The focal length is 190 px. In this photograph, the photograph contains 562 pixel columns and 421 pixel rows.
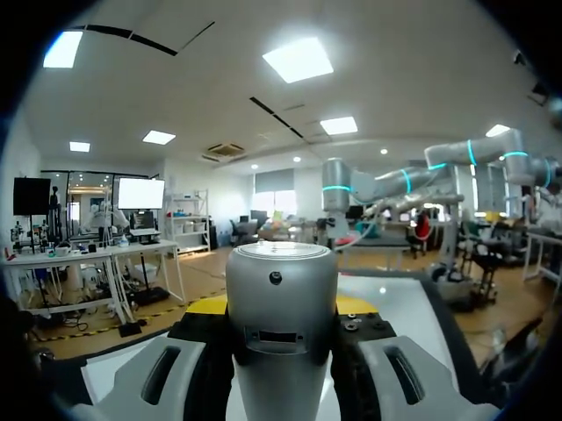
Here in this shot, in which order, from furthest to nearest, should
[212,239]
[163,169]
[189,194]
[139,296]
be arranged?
[212,239] → [189,194] → [163,169] → [139,296]

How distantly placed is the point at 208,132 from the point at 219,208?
2879 millimetres

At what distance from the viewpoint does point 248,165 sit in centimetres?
524.3

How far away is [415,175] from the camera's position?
1.990ft

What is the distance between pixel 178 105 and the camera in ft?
6.65

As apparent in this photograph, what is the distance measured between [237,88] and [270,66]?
22.77 inches

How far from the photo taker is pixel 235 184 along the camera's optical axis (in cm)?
609.4

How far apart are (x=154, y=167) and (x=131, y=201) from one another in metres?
3.68

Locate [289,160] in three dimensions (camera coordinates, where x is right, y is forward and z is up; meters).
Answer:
(0.114, 4.912, 1.546)

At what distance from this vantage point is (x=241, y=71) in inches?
62.63

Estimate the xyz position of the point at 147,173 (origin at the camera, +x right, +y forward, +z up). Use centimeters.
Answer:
(-411.3, 436.3, 130.8)

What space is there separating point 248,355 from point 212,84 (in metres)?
2.55

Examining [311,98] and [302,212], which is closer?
[311,98]

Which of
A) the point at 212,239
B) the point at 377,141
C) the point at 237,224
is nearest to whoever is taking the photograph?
the point at 377,141

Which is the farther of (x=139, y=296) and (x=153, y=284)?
(x=153, y=284)

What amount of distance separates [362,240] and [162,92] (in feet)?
9.90

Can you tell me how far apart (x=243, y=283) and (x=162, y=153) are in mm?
5004

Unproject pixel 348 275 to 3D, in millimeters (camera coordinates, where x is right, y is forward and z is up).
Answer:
(271, 741, -255)

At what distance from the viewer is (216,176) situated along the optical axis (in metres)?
5.47

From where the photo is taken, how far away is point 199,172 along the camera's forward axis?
4971mm

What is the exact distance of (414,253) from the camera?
3568 mm

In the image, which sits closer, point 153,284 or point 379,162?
point 153,284

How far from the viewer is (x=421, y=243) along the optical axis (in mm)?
3757
